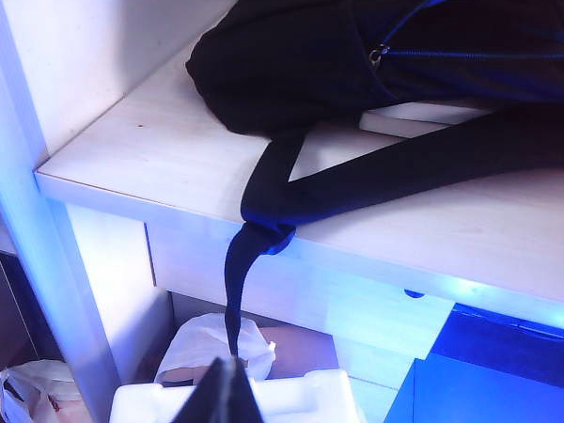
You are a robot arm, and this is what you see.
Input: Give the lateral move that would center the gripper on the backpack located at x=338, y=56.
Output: 57 millimeters to the right.
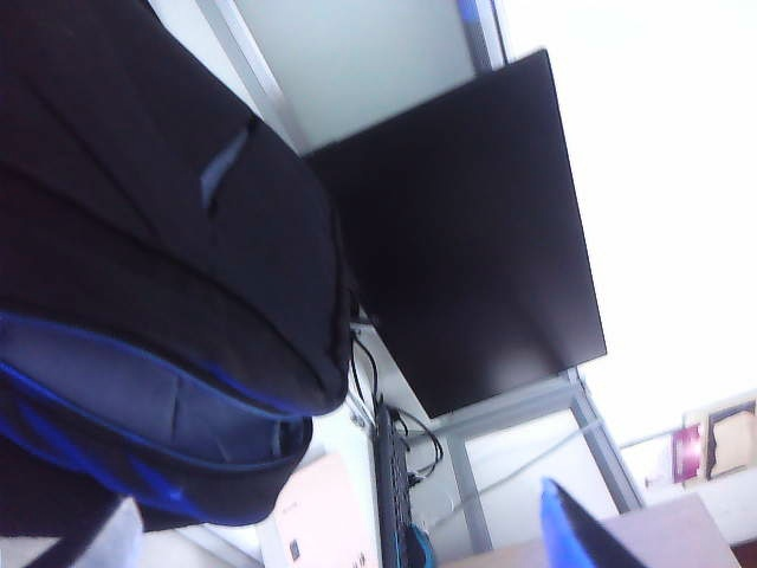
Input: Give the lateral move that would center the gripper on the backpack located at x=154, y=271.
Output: 96 millimeters to the left.
